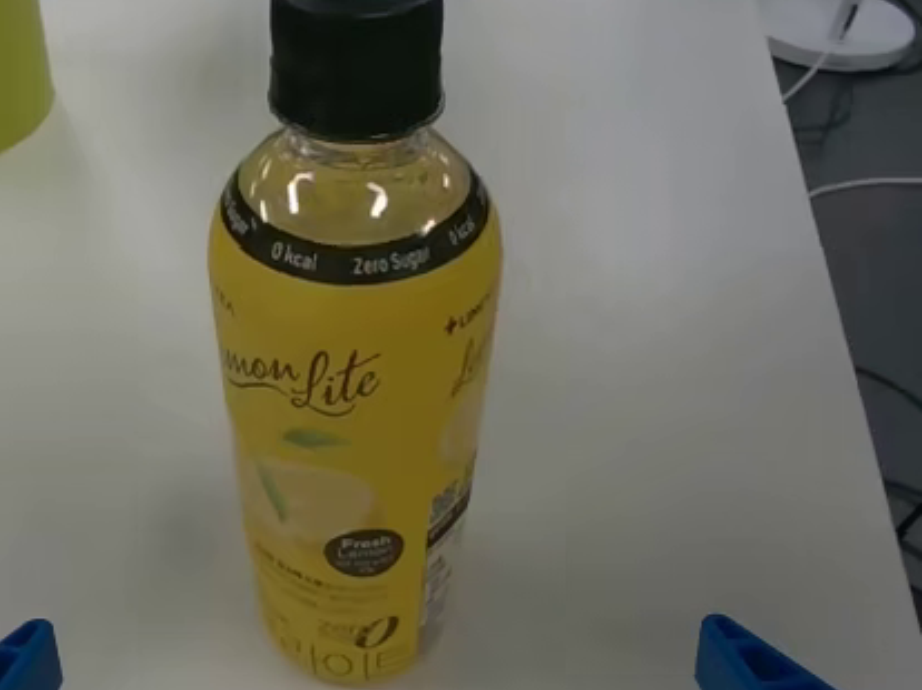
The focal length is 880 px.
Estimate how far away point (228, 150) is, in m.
0.492
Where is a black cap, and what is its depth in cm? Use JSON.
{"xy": [357, 45], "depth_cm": 14.1}
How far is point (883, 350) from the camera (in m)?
1.466
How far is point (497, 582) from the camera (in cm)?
30.2
